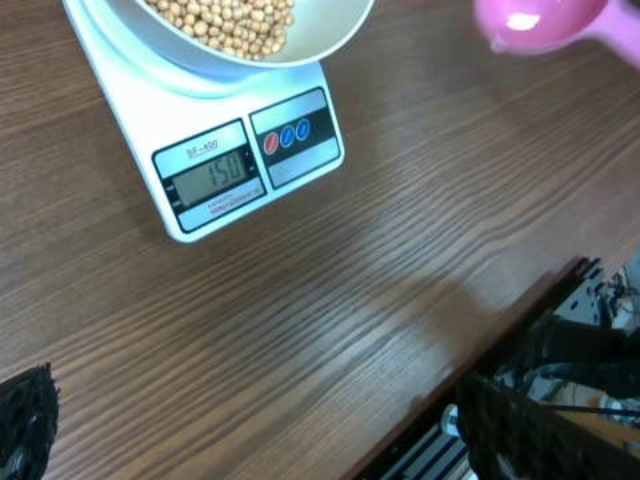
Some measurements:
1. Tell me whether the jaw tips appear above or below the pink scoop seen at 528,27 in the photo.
below
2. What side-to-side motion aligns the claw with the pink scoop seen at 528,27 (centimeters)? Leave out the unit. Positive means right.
16.8
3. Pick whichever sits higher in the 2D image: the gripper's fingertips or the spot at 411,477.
the gripper's fingertips
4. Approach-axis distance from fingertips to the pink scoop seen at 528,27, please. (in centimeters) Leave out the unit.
23.8
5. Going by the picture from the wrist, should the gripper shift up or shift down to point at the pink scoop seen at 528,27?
up
